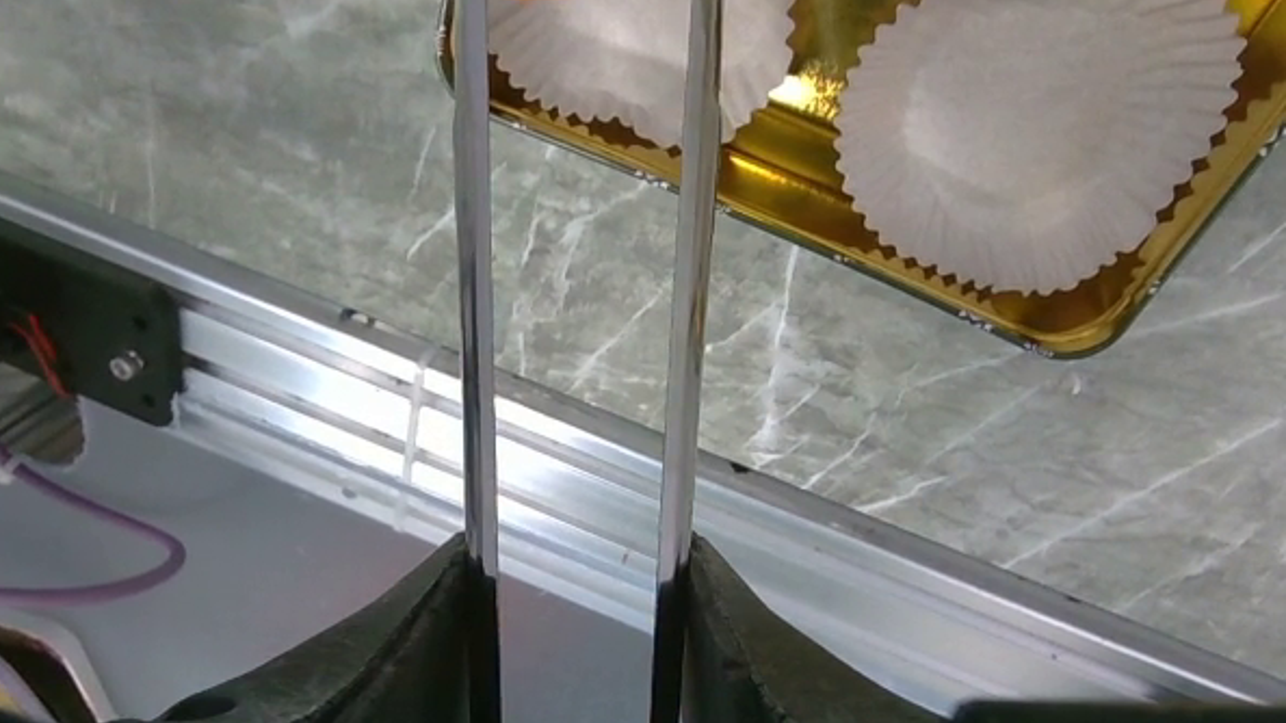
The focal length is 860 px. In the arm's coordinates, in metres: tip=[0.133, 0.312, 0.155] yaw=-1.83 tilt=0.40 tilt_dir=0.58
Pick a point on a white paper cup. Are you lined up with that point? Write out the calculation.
White paper cup: at (1033, 109)
Where the gripper would land: (738, 254)
Error right in the image ≈ 0.071 m
Error up in the image ≈ 0.048 m
Image right, in the arm's axes = (cos(yaw), sin(yaw)) = (cos(-1.83), sin(-1.83)) = (-0.256, -0.967)
Image up, in the arm's axes = (-sin(yaw), cos(yaw)) = (0.967, -0.256)
Move = error right · image right + error up · image up = 0.071 · (-0.256, -0.967) + 0.048 · (0.967, -0.256) = (0.028, -0.081) m
New position = tip + move = (0.133, 0.312) + (0.028, -0.081) = (0.161, 0.231) m
Length of the move = √(0.028² + (-0.081)²) = 0.086 m
Lined up (within 0.02 m)? 0.086 ≥ 0.02, so no
